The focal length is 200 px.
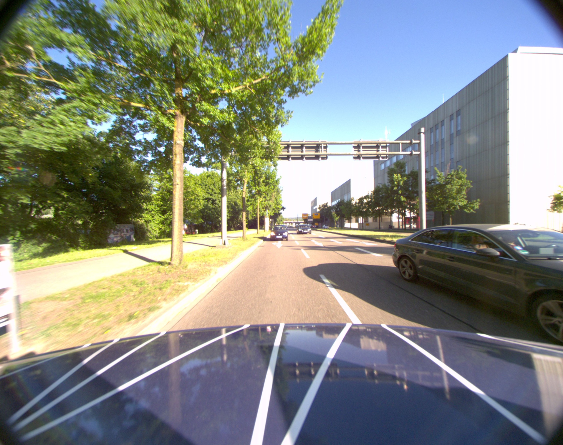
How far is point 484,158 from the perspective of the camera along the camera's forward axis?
2899 cm

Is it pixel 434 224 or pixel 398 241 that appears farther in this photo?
pixel 434 224

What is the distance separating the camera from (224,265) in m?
7.21

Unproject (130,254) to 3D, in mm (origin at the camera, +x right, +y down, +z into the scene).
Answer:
(-7683, 1509, 9969)

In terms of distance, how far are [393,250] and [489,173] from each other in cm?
3601

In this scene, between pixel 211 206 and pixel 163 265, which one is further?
pixel 211 206

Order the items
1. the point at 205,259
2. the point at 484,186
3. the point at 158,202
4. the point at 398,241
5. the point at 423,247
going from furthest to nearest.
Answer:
the point at 484,186 > the point at 158,202 > the point at 205,259 > the point at 398,241 > the point at 423,247

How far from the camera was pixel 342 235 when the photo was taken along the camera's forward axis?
77.6ft

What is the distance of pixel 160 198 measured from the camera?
2458 centimetres

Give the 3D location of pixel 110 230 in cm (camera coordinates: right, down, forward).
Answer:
(-1276, 40, 1462)

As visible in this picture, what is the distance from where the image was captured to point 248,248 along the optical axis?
1202cm

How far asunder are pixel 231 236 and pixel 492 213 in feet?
118

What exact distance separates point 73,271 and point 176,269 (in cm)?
379

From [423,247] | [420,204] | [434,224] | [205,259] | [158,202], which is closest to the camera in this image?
[423,247]

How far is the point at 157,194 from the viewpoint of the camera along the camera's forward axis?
23.5 meters

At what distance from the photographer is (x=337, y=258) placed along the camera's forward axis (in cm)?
898

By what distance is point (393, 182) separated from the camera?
34.1m

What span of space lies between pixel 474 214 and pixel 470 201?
2.26m

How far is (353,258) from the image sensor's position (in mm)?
8961

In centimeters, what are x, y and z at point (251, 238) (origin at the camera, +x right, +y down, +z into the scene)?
(-310, 141, 1987)

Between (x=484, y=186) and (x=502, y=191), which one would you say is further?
(x=484, y=186)

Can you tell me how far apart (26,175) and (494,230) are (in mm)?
43842

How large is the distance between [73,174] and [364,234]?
23.5 m
